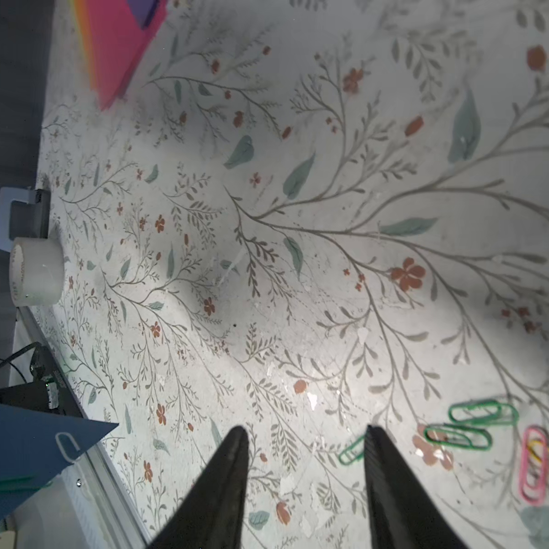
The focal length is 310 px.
Would the fingertips move past the green clip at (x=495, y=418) with the gripper advancing 56 mm? (Y/N)

Y.

Seen in this image, does the gripper lie left or right of the green clip?

Left.

Is the green paperclip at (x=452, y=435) currently positioned right of the claw? (Y/N)

Y.

If the gripper were moved 70 mm forward, would its fingertips pass beyond the green paperclip? (Y/N)

Y.

